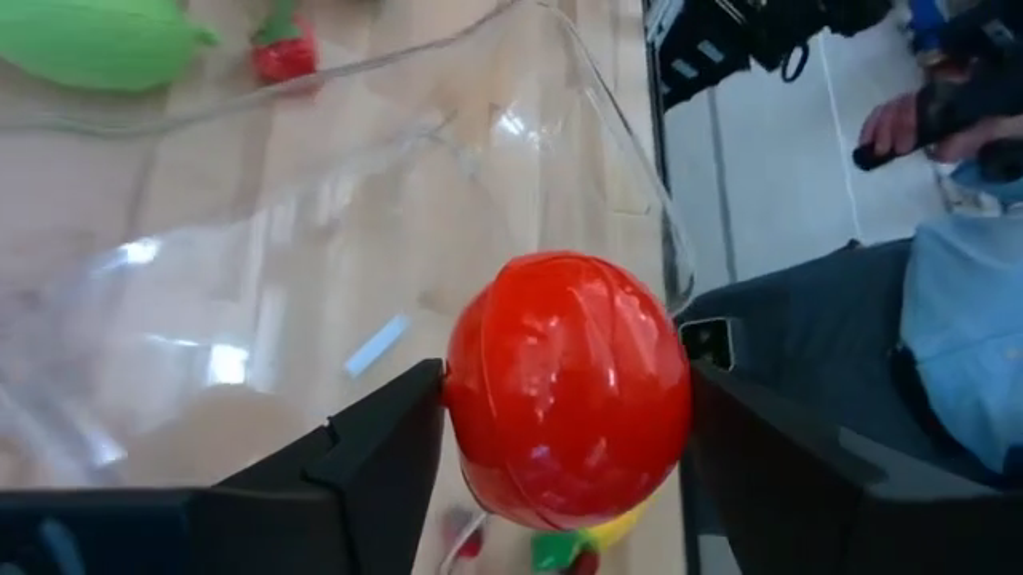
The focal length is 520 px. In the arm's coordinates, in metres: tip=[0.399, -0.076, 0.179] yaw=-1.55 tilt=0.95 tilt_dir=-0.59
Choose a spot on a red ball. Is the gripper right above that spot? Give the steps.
Red ball: pixel (568, 387)
Spot straight below the gripper: (563, 383)
Offset right in the image ≈ -0.017 m
Offset up in the image ≈ -0.007 m
Image right, in the arm's axes = (cos(yaw), sin(yaw)) = (cos(-1.55), sin(-1.55)) = (0.021, -1.000)
Image up, in the arm's axes = (-sin(yaw), cos(yaw)) = (1.000, 0.021)
Move = offset right * image right + offset up * image up = -0.017 * (0.021, -1.000) + (-0.007) * (1.000, 0.021) = (-0.007, 0.017) m
Target = tip + move = (0.399, -0.076) + (-0.007, 0.017) = (0.392, -0.059) m
Length of the move = sqrt((-0.007)^2 + 0.017^2) = 0.018 m
Lined up (within 0.02 m)? 0.018 < 0.02, so yes
